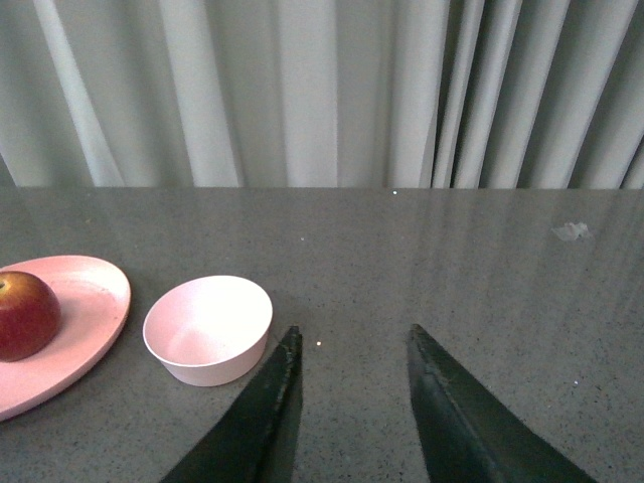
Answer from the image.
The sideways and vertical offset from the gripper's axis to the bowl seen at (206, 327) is 13.0 centimetres to the left and 21.5 centimetres down.
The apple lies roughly 39.8 centimetres from the fingertips.
